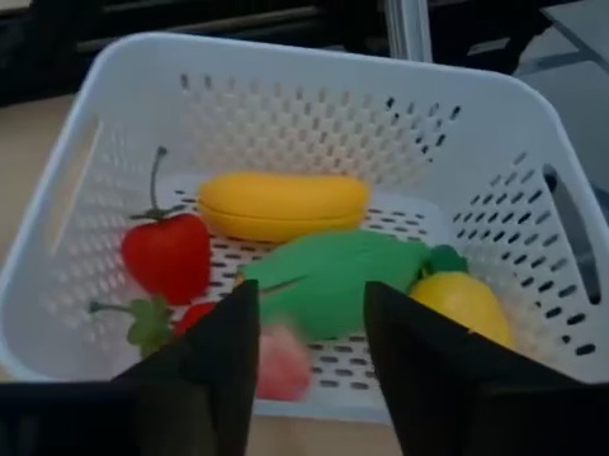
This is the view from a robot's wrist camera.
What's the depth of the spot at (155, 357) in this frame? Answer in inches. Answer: About 2.5 in.
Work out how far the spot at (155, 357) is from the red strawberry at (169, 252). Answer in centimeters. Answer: About 13.7 cm.
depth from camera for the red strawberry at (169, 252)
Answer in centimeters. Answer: About 19.4 cm.
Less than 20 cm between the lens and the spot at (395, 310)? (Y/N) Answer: Y.
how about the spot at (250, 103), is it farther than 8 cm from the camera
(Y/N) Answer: Y.
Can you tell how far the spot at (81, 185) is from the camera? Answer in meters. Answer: About 0.156 m.
